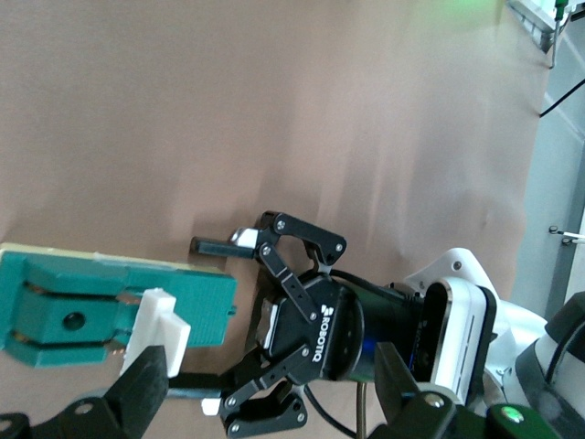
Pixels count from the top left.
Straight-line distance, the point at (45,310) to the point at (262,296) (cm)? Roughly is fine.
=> 15 centimetres.
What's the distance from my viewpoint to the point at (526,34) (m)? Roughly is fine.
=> 0.51 metres.
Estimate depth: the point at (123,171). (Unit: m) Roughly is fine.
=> 0.20 metres.
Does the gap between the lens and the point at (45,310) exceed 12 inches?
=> No.
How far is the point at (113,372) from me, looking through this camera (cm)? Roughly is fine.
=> 21 centimetres.
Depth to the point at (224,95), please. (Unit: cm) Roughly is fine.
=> 23 centimetres.
